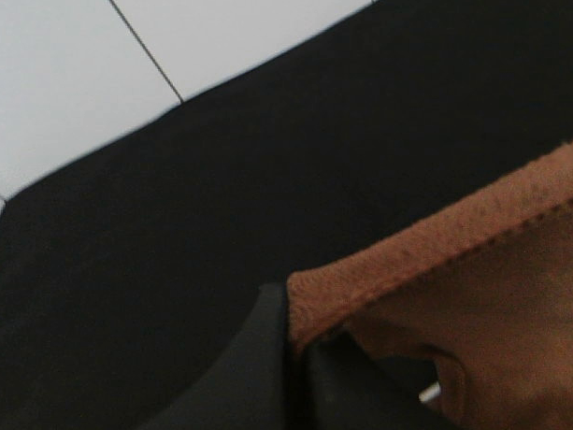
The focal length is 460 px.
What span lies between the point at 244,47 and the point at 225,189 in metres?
0.267

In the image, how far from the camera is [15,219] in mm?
777

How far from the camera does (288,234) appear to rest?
22.09 inches

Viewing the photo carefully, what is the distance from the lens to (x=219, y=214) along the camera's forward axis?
2.025ft

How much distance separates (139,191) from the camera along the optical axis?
704 mm

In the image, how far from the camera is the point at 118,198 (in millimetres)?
711

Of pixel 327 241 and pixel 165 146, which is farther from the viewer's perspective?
pixel 165 146

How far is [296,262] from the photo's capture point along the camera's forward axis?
21.08 inches

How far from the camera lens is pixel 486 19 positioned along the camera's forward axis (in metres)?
0.657

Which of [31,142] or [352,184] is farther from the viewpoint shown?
[31,142]

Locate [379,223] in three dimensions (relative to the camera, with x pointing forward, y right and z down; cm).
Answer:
(52.6, 10.5, 1.0)

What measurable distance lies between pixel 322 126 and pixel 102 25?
35.2 cm

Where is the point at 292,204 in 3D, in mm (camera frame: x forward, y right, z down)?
(585, 7, -14)

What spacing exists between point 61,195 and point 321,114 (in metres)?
0.449

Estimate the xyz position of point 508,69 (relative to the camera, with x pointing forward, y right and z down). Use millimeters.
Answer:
(587, 285, -186)

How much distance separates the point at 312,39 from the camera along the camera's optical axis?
30.67 inches

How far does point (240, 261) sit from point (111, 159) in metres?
0.358

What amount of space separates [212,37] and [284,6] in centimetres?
12.6

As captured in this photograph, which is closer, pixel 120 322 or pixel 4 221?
pixel 120 322

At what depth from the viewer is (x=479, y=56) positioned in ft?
2.028

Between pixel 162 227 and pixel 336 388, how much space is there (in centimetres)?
59.4
